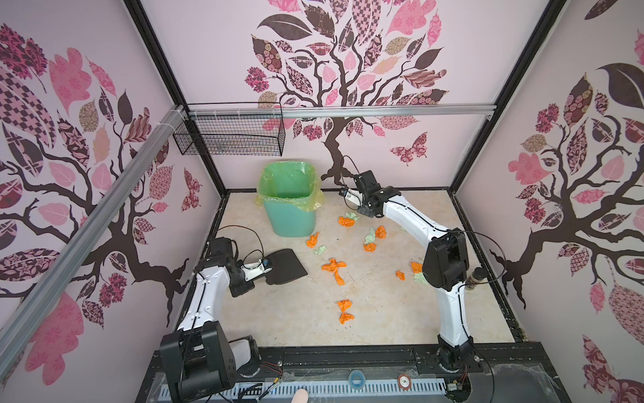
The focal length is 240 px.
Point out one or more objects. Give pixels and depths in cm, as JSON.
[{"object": "black wire basket", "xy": [263, 135], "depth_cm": 81.9}, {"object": "black base rail", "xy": [281, 367], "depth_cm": 74.6}, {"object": "green trash bin", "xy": [290, 192], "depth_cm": 102.9}]
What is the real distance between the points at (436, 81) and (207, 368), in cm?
105.3
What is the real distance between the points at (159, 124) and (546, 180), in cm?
124.4
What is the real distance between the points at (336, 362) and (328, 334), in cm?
8.3
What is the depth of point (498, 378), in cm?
73.3
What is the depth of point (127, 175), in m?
0.653
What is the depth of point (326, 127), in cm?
102.5
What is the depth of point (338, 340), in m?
0.804
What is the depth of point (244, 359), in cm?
61.8
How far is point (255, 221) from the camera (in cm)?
111.7
